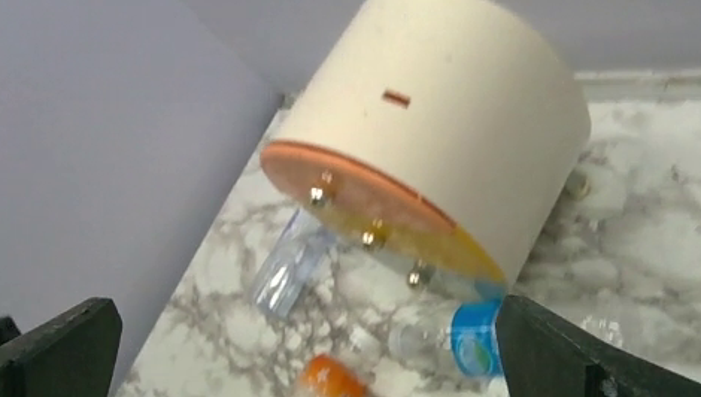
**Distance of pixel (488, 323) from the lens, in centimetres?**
53.4cm.

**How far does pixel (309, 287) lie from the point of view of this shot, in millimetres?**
789mm.

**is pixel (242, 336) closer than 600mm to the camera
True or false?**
False.

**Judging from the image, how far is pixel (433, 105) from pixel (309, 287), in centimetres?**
38.0cm.

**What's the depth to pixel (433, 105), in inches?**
18.5in.

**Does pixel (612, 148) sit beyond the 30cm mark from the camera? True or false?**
True.

